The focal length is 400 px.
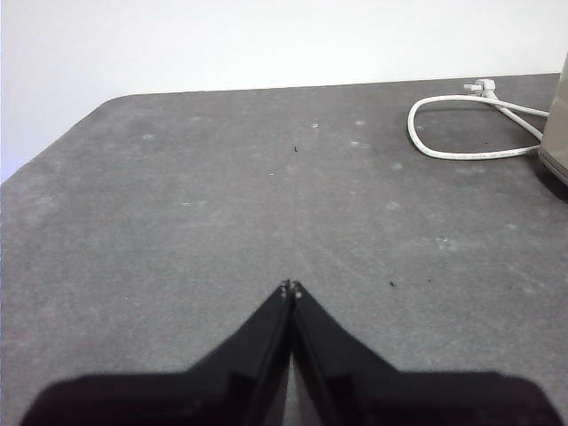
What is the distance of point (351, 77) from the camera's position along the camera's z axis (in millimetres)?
751

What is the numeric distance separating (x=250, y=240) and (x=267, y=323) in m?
0.260

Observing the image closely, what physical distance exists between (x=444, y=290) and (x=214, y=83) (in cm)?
60.4

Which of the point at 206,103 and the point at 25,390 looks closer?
the point at 25,390

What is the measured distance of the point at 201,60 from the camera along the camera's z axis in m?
0.732

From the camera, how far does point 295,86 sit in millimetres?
755

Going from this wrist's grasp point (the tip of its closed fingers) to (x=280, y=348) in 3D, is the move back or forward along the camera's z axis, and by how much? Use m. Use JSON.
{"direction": "back", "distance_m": 0.032}

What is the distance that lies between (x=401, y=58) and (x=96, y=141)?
533 mm

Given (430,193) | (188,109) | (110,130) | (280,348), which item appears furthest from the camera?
(188,109)

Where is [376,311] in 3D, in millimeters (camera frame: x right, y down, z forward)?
(60, 69, 281)

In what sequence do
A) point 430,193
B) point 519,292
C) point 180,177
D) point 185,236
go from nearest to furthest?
point 519,292
point 185,236
point 430,193
point 180,177

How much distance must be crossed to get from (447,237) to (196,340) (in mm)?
221

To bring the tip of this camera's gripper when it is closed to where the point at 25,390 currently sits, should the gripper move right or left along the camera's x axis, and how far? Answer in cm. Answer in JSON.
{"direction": "left", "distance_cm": 16.1}

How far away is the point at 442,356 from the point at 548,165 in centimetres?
26.1

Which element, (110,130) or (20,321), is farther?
(110,130)

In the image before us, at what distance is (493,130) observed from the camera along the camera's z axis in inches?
20.86

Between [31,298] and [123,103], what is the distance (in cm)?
49.8

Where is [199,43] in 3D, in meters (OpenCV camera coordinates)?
(-0.162, -0.301, 0.717)

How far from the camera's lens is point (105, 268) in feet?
1.101

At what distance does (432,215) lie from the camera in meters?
0.376

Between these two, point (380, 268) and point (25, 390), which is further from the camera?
point (380, 268)

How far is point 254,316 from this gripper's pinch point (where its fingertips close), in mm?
30

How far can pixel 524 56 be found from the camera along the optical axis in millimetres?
730

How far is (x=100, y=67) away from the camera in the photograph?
733 millimetres

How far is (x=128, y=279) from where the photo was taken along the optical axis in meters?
0.324

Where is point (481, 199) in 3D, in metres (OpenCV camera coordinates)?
(0.185, -0.014, 0.393)

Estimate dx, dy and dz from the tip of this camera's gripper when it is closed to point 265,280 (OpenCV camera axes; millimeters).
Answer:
(-19, 26, 181)
